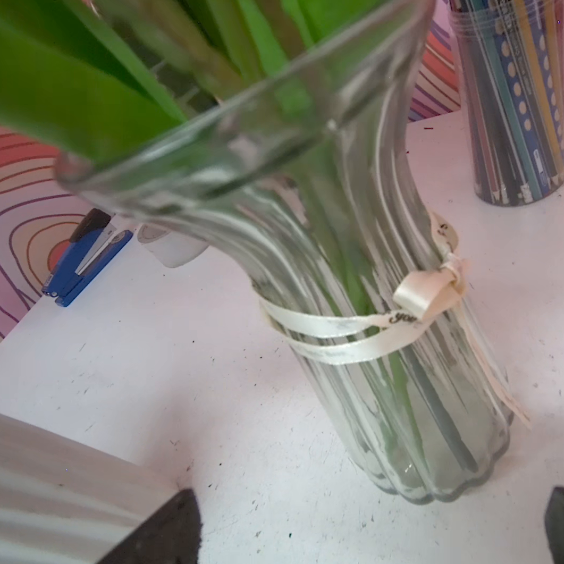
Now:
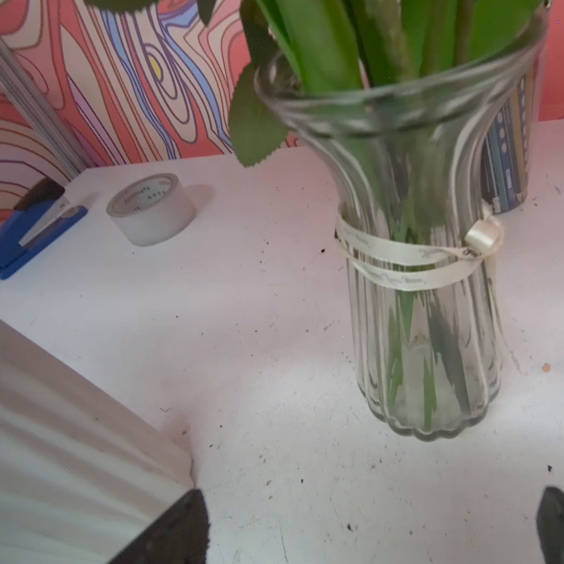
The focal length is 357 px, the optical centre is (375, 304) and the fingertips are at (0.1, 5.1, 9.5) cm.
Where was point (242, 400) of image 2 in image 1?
[241, 435]
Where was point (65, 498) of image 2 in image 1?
out of view
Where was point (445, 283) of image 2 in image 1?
[384, 352]
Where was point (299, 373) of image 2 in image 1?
[297, 407]
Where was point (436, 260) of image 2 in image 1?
[355, 330]
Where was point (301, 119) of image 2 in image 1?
[125, 200]
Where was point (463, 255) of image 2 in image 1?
[389, 323]
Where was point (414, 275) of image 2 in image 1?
[335, 348]
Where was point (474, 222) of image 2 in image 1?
[409, 272]
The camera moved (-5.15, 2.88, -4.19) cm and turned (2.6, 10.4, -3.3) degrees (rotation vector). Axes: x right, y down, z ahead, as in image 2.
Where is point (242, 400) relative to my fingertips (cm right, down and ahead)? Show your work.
In image 1: (241, 435)
Lens distortion: small
Corrected for the turn = (241, 435) rotated by (-2.6, -10.4, 3.3) degrees = (148, 456)
Shift in x = 148 - 242 = -94 px
Pixels from centre = 148 - 375 = -227 px
Depth = (focal length × move right - pixels from centre × move ahead) / shift = (357 × (-5.15) - (-227) × (-4.19)) / (-94) = (-1838.55 - 951.13) / (-94) = -2789.68 / (-94) = 29.7 cm
Right of the camera ≈ -11.1 cm
Down from the camera ≈ 7.4 cm
Offset = (right, down, depth) - fingertips = (-11.1, 7.4, 29.7) - (0.1, 5.1, 9.5) = (-11.2, 2.3, 20.2) cm
Between the fingers? no
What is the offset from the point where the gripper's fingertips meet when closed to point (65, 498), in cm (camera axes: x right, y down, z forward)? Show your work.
In image 1: out of view, so can't triangulate
Depth by eye ≈ 18.0 cm
Right of the camera ≈ -15.7 cm
Down from the camera ≈ 9.2 cm
Offset = (right, down, depth) - fingertips = (-15.7, 9.2, 18.0) - (0.1, 5.1, 9.5) = (-15.8, 4.1, 8.5) cm
Between the fingers? no
